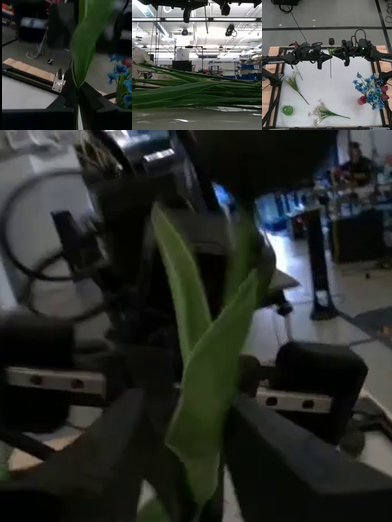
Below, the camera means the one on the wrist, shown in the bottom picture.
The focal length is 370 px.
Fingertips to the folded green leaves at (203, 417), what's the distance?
0.4 inches
